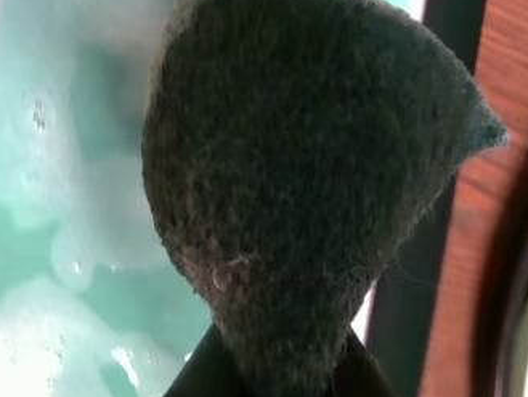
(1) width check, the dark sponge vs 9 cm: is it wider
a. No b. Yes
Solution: a
